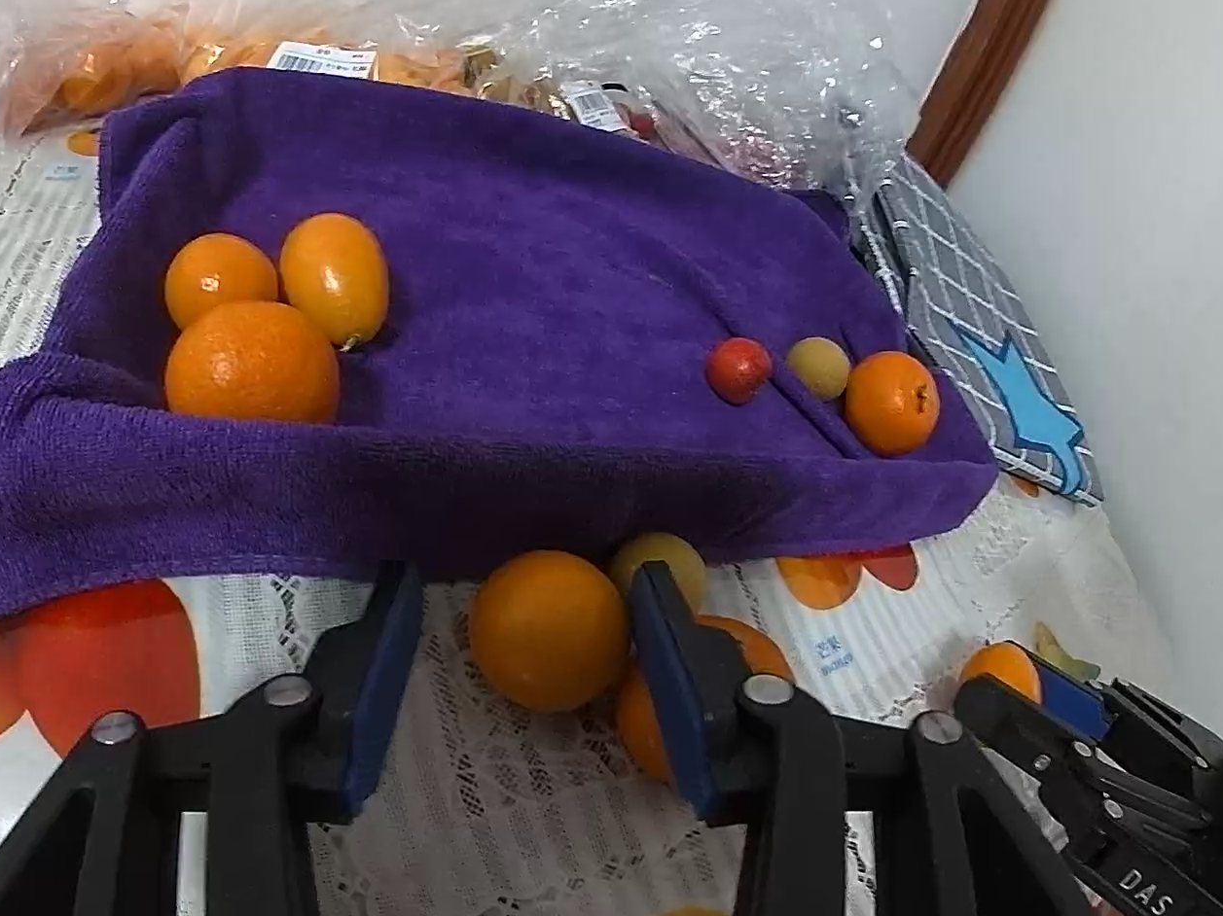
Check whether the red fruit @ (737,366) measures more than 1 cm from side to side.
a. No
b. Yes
b. Yes
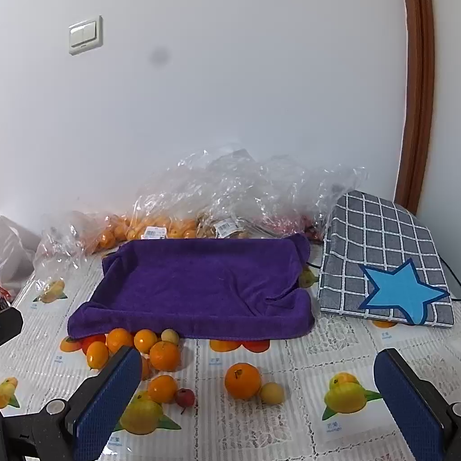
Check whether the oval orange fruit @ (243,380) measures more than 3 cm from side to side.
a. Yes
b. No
a. Yes
